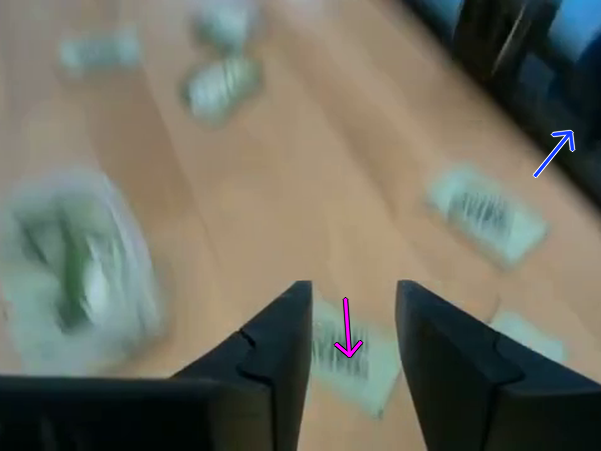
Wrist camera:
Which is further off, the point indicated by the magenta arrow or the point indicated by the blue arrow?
The point indicated by the blue arrow

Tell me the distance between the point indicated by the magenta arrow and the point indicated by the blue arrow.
17.6 cm

